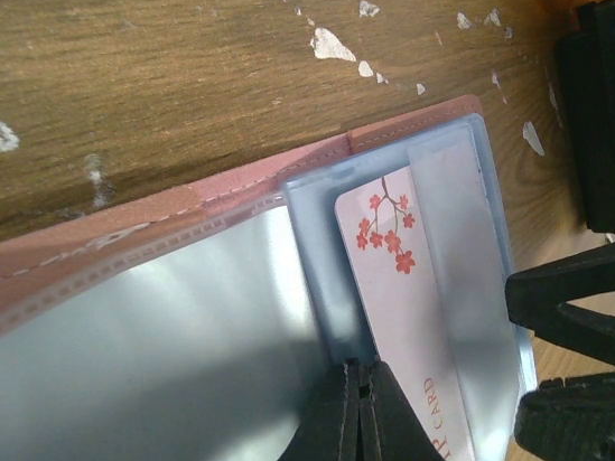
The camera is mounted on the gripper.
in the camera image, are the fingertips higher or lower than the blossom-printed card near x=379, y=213 lower
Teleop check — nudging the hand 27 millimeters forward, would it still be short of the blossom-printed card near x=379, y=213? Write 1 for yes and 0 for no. 0
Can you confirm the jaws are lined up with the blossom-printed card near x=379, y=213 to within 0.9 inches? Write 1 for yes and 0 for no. 0
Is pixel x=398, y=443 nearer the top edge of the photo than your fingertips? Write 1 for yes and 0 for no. 0
